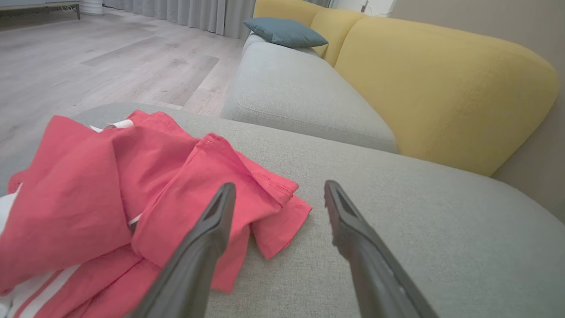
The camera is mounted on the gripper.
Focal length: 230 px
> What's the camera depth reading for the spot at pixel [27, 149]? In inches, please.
10.9 in
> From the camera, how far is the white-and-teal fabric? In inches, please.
not in frame
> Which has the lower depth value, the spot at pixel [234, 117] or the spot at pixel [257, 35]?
the spot at pixel [234, 117]
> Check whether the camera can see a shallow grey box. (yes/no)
no
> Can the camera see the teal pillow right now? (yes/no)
yes
